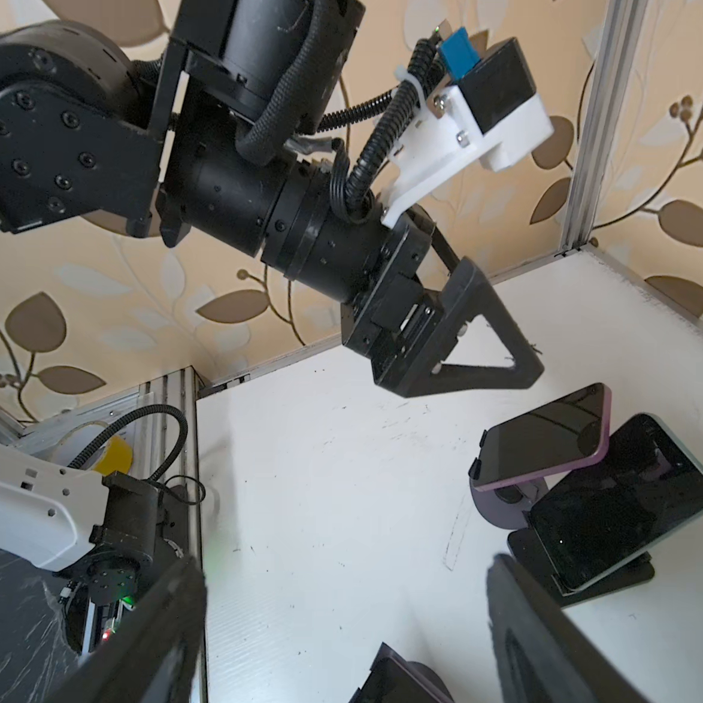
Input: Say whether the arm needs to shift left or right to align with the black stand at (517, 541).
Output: In this image, the black stand sits on the gripper's right.
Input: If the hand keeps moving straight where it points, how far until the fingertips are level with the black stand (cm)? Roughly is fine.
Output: In the pointing direction, the distance still to close between the jaws and the black stand is 22 cm.
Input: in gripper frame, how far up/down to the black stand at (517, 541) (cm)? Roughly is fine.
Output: The up/down offset of the black stand at (517, 541) from the tool axis, in the gripper frame, is 26 cm down.
